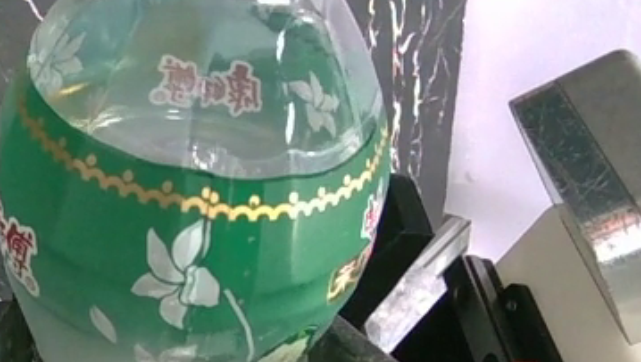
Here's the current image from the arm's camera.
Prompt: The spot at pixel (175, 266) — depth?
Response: The distance between the lens and the spot at pixel (175, 266) is 10 centimeters.

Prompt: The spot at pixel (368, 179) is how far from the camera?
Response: Along the camera's viewing axis, the spot at pixel (368, 179) is 11 centimeters out.

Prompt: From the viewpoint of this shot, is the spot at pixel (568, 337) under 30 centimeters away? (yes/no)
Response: Yes

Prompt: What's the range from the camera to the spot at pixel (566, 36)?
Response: From the viewpoint of this photo, the spot at pixel (566, 36) is 65 centimeters away.

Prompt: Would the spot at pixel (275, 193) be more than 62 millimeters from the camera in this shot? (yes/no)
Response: Yes

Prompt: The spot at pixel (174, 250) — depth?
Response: The estimated depth of the spot at pixel (174, 250) from the camera is 10 centimeters.

